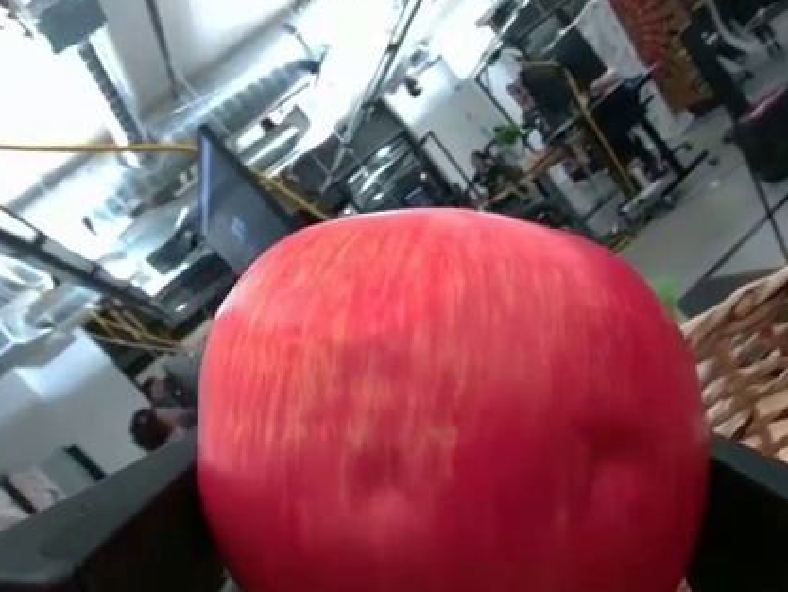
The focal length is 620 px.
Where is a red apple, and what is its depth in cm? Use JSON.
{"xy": [450, 449], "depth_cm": 6.8}
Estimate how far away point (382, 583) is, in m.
0.069
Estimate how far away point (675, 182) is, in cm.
434.1
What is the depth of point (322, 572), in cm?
7.0
